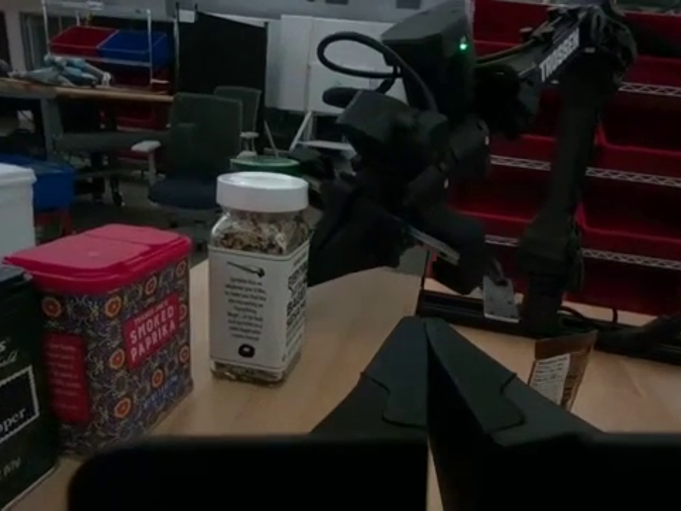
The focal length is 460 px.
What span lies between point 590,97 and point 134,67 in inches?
199.14

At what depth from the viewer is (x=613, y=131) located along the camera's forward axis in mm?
1817

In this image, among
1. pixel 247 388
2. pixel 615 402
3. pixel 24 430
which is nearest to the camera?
pixel 24 430

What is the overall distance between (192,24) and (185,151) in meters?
1.990

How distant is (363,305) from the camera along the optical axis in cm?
36.1

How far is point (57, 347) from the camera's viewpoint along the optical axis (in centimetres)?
17.1

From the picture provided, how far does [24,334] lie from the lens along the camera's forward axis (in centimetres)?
16.4

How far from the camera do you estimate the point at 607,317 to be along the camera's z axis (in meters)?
0.703

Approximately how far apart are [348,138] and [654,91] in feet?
6.162

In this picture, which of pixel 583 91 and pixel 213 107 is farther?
pixel 213 107

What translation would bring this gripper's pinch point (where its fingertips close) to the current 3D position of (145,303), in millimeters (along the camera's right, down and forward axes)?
(-98, -1, 84)

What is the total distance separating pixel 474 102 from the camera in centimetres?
36.4

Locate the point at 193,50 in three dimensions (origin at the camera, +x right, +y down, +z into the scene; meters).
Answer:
(-1.383, -1.950, 4.513)

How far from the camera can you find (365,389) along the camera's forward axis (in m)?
0.070

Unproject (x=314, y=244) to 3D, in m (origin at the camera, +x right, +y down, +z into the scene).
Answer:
(-0.018, -0.008, 0.335)

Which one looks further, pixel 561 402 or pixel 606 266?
pixel 606 266

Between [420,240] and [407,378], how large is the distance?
25.0 cm

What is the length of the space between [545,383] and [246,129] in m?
3.297

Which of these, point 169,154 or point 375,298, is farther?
point 169,154

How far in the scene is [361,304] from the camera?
1.184 ft

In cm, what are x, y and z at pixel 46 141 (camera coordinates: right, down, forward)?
(-183.7, -71.6, 305.2)

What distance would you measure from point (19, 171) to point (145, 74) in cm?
277.4

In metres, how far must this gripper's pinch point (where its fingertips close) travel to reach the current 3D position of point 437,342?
0.020

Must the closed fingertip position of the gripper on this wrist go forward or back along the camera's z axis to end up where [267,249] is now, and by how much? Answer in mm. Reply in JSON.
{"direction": "forward", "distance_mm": 115}

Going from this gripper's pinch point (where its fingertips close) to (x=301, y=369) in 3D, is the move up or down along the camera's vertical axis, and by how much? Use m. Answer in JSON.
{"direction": "down", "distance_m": 0.046}

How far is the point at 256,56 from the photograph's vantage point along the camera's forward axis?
183.54 inches

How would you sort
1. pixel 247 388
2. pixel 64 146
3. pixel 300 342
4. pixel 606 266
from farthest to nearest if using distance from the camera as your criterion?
pixel 64 146, pixel 606 266, pixel 300 342, pixel 247 388
